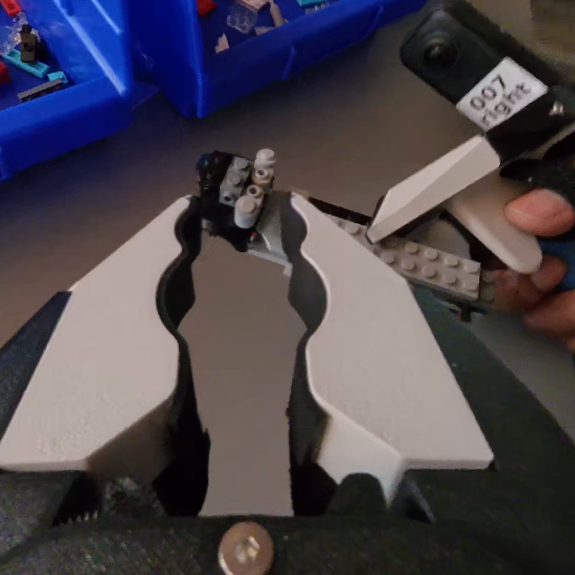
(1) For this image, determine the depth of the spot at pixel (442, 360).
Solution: approximately 3.3 in
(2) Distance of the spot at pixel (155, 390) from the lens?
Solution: approximately 2.9 in
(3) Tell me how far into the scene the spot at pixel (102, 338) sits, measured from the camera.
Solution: approximately 3.2 in
